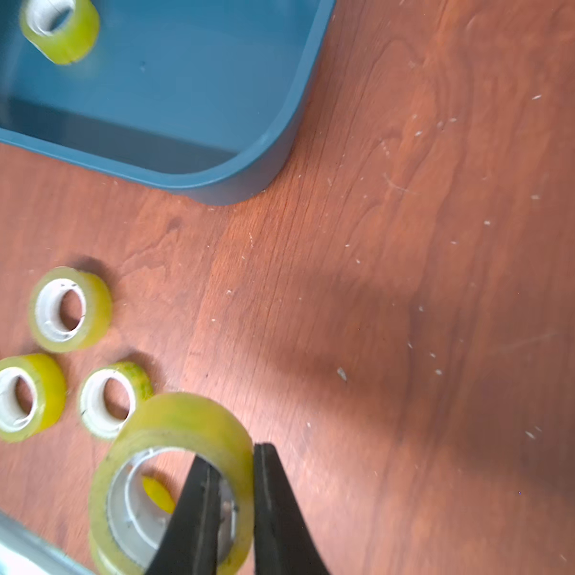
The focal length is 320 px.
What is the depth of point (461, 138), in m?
0.17
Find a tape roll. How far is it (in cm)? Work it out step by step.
Pixel: (59, 25)
Edges: (22, 32), (97, 32)
Size in the image = 97 − 22 = 75 px
Physical size ≈ 4.8 cm
Depth = focal length × physical size ÷ size in the image = 320 × 4.8 ÷ 75 = 20.5 cm
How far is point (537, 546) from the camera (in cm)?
14.7
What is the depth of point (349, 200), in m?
0.18
